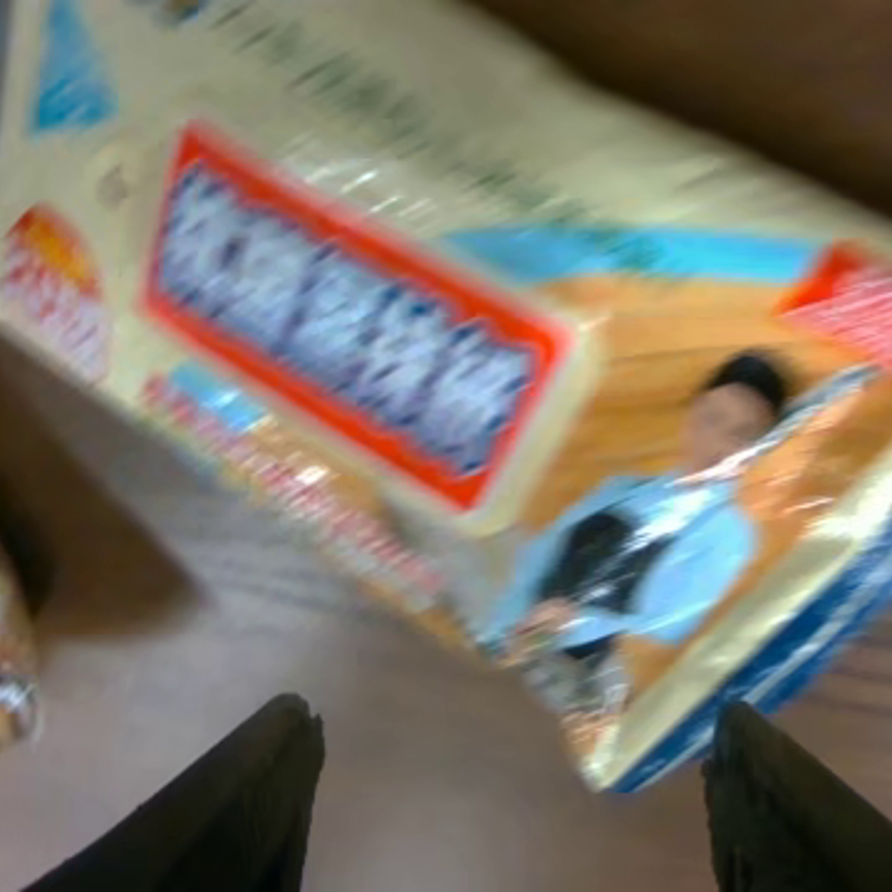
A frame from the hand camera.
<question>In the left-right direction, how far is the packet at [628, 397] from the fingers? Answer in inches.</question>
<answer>I'd say 0.8 in right.</answer>
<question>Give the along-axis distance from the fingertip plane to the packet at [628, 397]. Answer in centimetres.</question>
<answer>6.3 cm from the fingertips.</answer>
